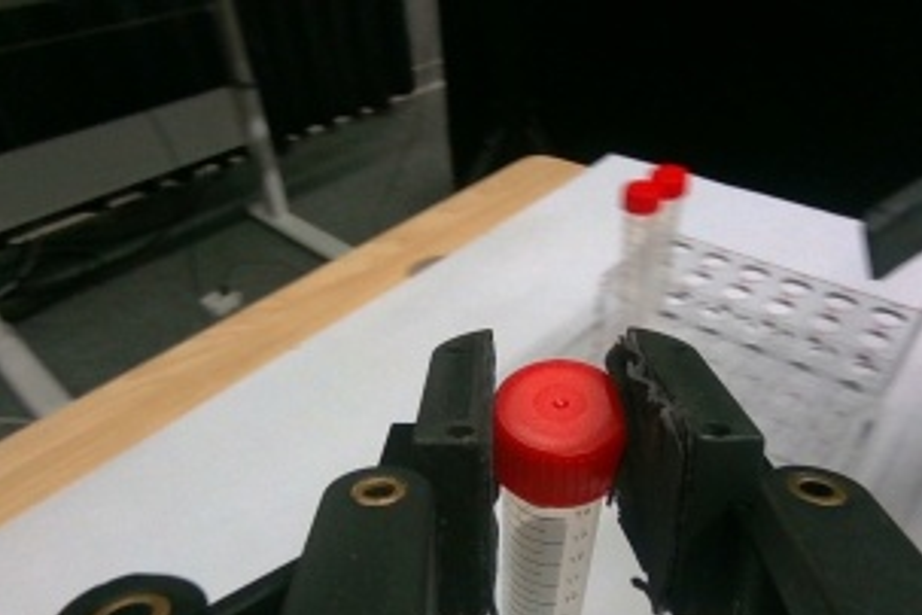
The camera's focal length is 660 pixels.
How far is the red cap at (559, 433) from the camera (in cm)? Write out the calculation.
Physical span ≈ 2.2 cm
Opposite edges: (559, 360), (559, 506)
Apparent span = 506 − 360 = 146 px
Distance from the camera = focal length × physical span / apparent span = 660 × 2.2 / 146 = 9.9 cm
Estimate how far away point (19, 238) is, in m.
1.791
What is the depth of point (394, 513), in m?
0.067
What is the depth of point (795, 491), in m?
0.070
